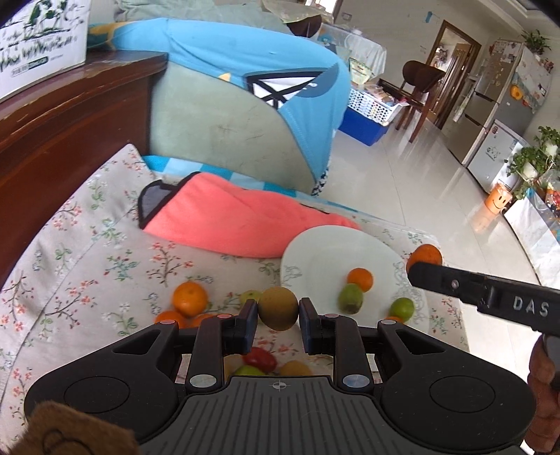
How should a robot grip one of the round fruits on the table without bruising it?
Gently, around its sides
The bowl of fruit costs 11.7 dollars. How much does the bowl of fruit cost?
It costs 11.7 dollars.
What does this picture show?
A black gripper reaches over a table with a flowered cloth, where colourful fruits lie on and around white plates near red and blue fabric.
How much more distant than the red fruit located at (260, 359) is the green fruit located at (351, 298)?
roughly 58 mm
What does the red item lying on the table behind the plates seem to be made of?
It seems to be made of fabric.
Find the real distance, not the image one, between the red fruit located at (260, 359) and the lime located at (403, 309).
roughly 171 mm
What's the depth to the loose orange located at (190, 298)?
roughly 220 mm
